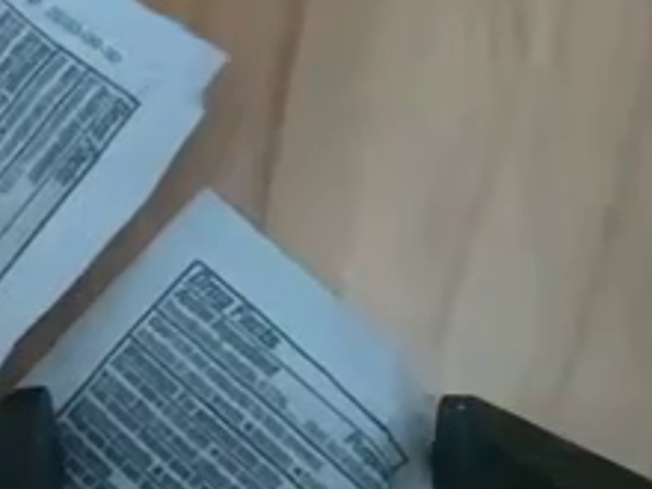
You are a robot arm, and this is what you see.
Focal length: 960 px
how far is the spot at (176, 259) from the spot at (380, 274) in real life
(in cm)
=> Close to 2.5 cm.
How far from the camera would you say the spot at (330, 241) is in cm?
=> The depth is 12.2 cm.
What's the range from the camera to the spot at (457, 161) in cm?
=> It's roughly 12.7 cm from the lens.
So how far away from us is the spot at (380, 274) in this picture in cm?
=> I'd say 12.2 cm.
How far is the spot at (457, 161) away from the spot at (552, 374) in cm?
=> roughly 2.9 cm
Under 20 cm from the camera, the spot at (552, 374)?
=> yes
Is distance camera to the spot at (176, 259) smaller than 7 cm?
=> no
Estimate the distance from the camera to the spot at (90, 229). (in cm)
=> 11.5 cm or so.
